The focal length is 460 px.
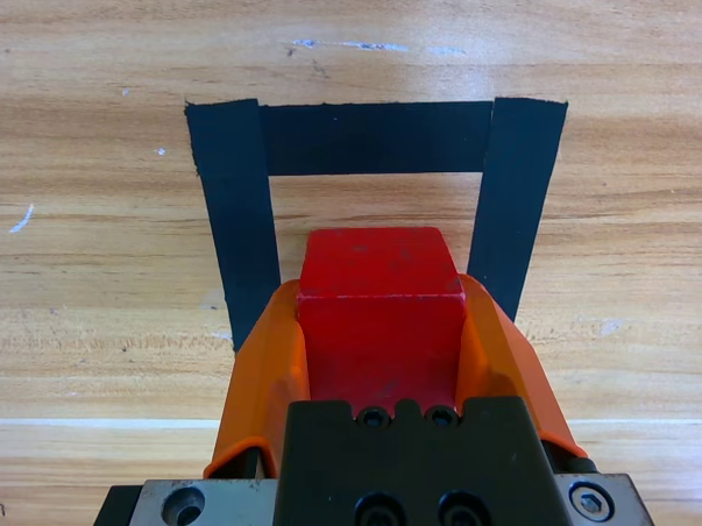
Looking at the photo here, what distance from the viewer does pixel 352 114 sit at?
124 mm

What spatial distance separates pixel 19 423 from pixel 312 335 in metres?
0.166

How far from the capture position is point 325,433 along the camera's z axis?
73 mm

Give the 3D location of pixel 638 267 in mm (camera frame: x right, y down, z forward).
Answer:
(95, 1, 150)

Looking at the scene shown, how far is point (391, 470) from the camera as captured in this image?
66 mm

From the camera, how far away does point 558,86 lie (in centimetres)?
12.0

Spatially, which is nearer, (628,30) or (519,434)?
(519,434)

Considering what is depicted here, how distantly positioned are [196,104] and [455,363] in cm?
9.7

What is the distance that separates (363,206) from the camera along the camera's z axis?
13.9 centimetres

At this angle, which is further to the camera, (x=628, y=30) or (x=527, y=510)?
(x=628, y=30)

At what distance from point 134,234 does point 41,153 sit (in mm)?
34

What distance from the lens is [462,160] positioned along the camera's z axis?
131mm

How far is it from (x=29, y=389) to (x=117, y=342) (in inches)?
2.00

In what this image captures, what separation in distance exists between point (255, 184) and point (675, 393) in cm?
18.3

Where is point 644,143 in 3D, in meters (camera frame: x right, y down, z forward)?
(0.082, -0.033, 0.128)

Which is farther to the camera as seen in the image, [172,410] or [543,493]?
[172,410]

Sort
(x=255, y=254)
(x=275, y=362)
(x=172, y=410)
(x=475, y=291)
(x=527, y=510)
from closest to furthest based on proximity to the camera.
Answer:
(x=527, y=510) < (x=275, y=362) < (x=475, y=291) < (x=255, y=254) < (x=172, y=410)

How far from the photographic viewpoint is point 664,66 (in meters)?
0.117

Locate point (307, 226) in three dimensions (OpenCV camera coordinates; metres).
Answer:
(-0.013, -0.011, 0.143)

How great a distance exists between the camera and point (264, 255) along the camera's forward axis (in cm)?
14.9

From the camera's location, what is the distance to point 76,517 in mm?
236

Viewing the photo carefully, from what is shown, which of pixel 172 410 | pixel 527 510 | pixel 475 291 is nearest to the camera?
pixel 527 510
